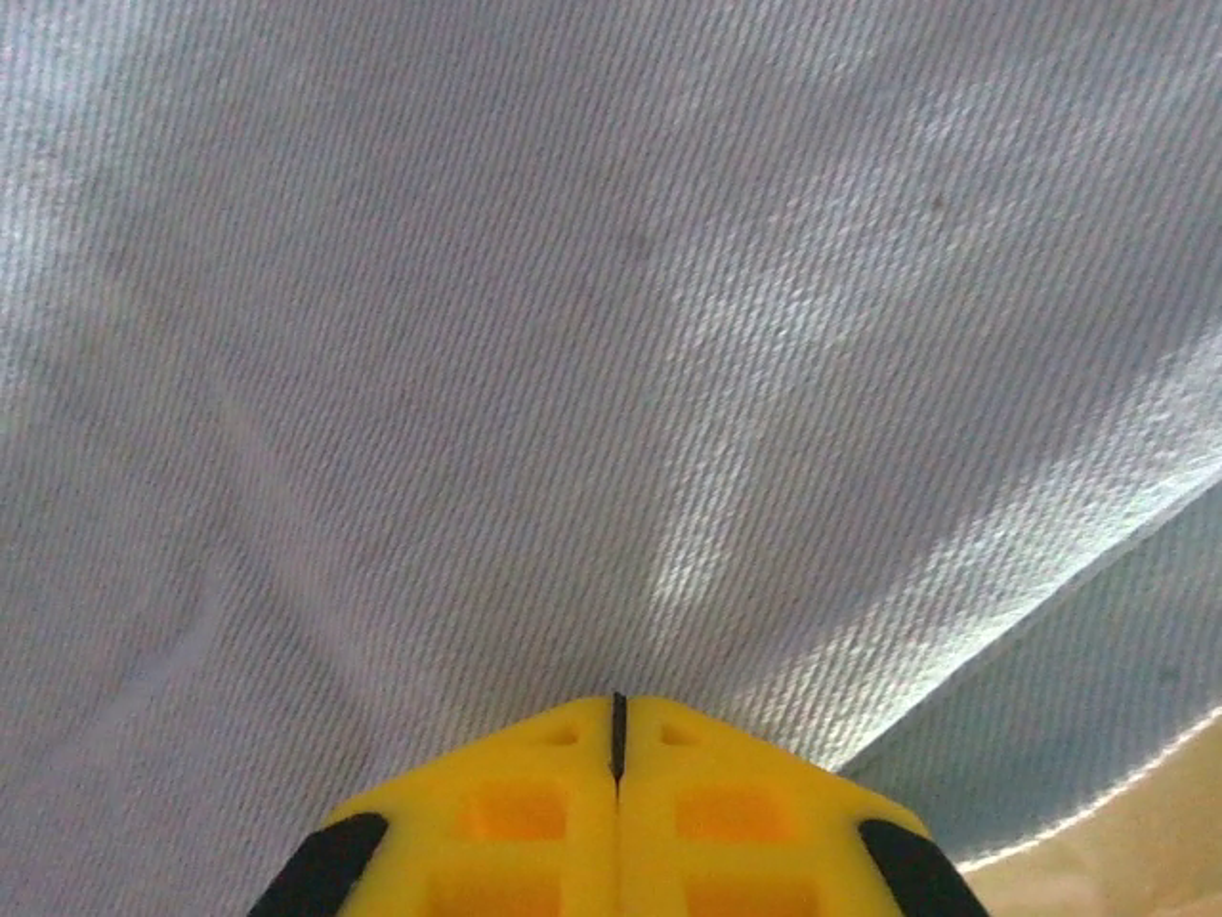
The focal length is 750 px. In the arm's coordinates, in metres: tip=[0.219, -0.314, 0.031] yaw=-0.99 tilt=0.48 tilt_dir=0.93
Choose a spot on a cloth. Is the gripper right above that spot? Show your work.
Cloth: at (592, 478)
Where the gripper would land: (620, 690)
Gap right in the image: about -0.005 m
Gap up in the image: about 0.027 m
Image right, in the arm's axes = (cos(yaw), sin(yaw)) = (cos(-0.99), sin(-0.99)) = (0.549, -0.836)
Image up, in the arm's axes = (-sin(yaw), cos(yaw)) = (0.836, 0.549)
Move = gap right * image right + gap up * image up = -0.005 * (0.549, -0.836) + 0.027 * (0.836, 0.549) = (0.020, 0.019) m
New position = tip + move = (0.219, -0.314) + (0.020, 0.019) = (0.239, -0.295) m
Distance to move = sqrt(0.020^2 + 0.019^2) = 0.028 m
Lined up (within 0.02 m)? 0.028 >= 0.02, so no
